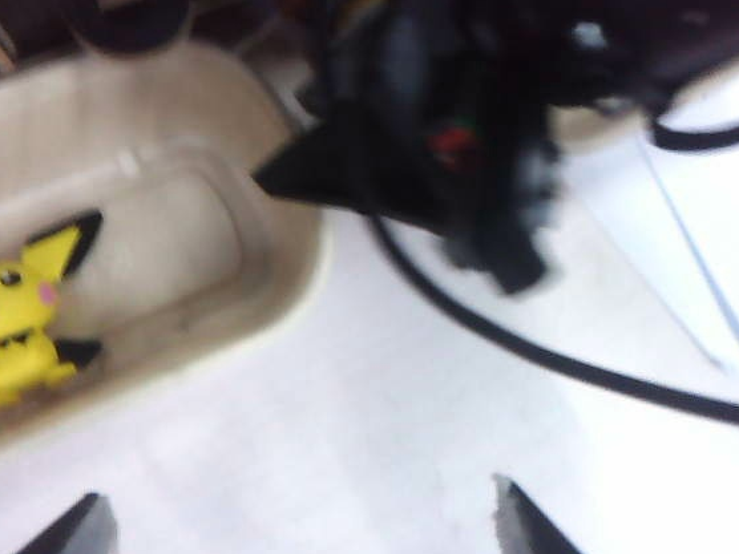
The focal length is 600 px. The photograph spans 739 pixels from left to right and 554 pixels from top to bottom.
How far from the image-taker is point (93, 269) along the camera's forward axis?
232 millimetres

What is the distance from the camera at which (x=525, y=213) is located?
10.8cm

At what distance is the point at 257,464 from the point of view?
22.9cm

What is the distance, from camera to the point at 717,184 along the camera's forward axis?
0.911ft

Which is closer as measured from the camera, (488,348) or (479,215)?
(479,215)

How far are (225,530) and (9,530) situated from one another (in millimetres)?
75

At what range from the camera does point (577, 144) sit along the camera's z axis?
0.221 m

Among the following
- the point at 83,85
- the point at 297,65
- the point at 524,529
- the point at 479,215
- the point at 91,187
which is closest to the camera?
the point at 524,529

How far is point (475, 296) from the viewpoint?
0.829ft

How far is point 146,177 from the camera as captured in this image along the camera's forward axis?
0.241 metres

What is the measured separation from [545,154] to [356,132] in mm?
53

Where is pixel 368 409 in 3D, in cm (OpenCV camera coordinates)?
(0.0, 5.2, 23.8)

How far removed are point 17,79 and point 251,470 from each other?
0.157 meters

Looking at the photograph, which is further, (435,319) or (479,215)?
(435,319)

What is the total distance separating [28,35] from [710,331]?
0.921ft

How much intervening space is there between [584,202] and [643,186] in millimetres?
30

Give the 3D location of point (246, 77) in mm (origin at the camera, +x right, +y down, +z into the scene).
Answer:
(-47, -76, 229)

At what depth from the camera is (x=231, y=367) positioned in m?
0.234

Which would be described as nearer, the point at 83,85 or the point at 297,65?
the point at 83,85

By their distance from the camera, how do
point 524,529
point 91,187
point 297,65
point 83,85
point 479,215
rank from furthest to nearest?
point 297,65 → point 91,187 → point 83,85 → point 479,215 → point 524,529

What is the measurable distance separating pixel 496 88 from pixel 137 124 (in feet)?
0.511

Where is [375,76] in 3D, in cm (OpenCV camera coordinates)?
(0.1, -4.2, 12.5)

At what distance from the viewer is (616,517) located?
244mm
